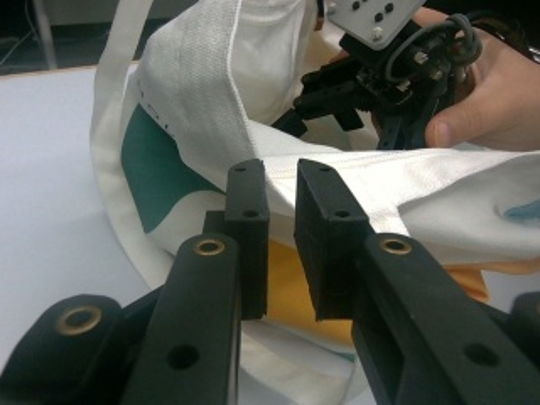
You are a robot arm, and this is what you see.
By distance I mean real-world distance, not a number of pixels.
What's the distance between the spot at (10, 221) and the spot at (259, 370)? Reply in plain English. 19.7 centimetres or so.
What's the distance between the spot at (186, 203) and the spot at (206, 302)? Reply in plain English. 14.7 centimetres or so.
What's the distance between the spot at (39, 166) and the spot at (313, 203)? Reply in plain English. 28.7 centimetres or so.
